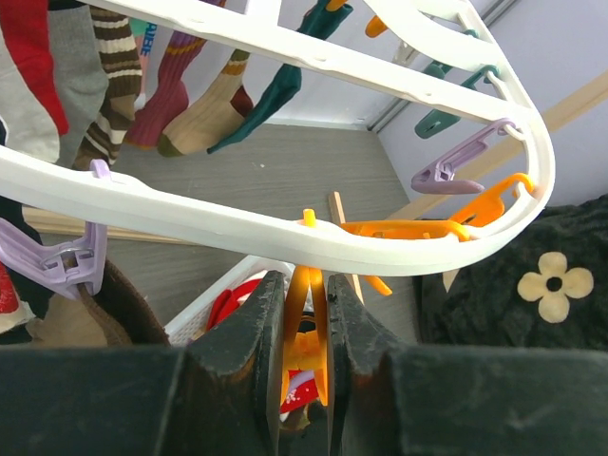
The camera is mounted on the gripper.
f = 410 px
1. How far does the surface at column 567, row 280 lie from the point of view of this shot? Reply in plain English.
About 60.7 cm from the camera.
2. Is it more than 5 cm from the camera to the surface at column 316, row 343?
yes
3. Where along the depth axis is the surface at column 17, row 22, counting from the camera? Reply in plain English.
Depth: 31.2 cm.
